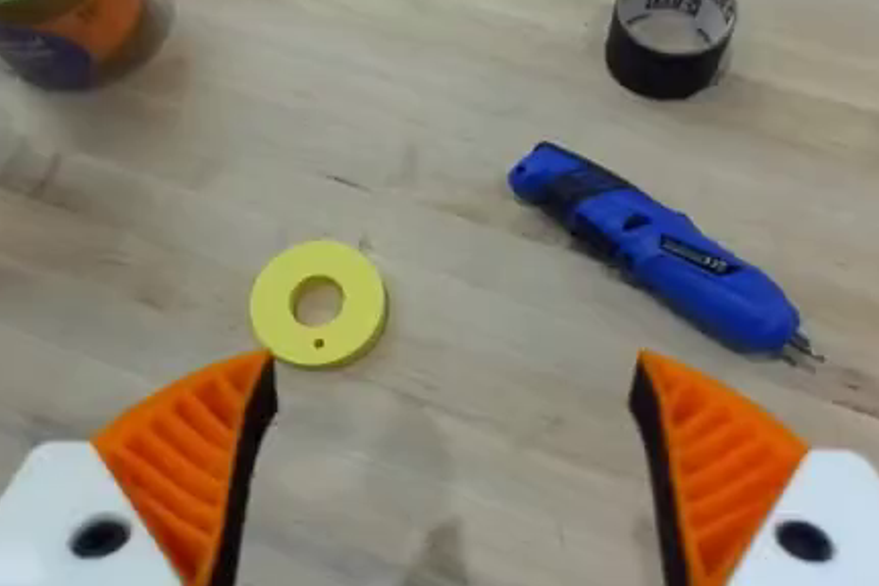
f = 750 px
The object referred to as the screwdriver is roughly 23.2 cm long.
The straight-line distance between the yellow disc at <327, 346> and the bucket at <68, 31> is 30.0 cm.
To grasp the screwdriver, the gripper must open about 5.0 cm.
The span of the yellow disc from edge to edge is 9.0 cm.
